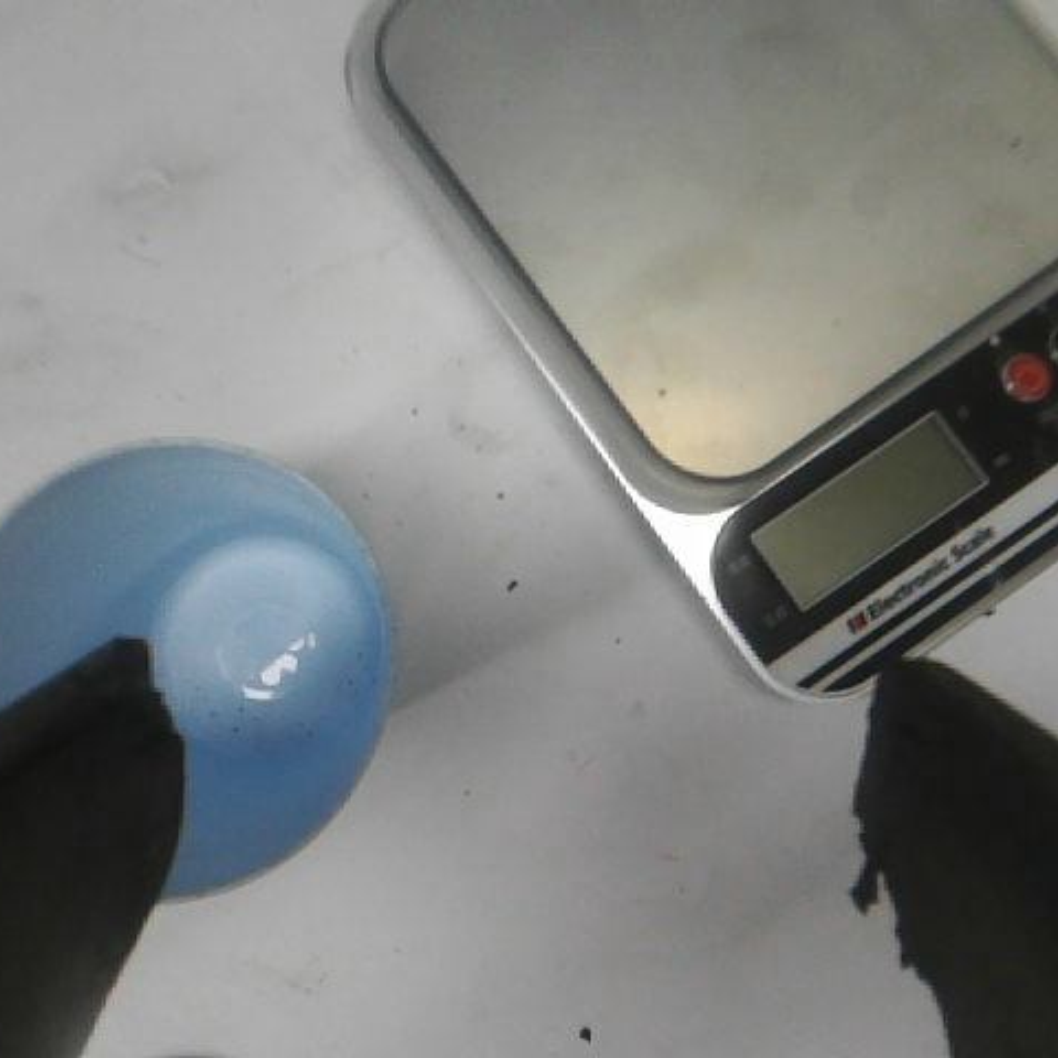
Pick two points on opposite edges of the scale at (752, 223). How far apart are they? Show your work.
True size: about 14.2 cm
Edges: (555, 394), (1053, 45)
Apparent size = sqrt((1053 - 555)^2 + (394 - 45)^2) = 608 px
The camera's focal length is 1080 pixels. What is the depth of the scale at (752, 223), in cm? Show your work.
Distance from the camera = focal length * true size / apparent size = 1080 * 14.2 / 608 = 25.2 cm
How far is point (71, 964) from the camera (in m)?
0.092
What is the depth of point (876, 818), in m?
0.114
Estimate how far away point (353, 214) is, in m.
0.281
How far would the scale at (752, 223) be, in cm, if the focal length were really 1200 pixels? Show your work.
Distance from the camera = focal length * true size / apparent size = 1200 * 14.2 / 608 = 28.0 cm
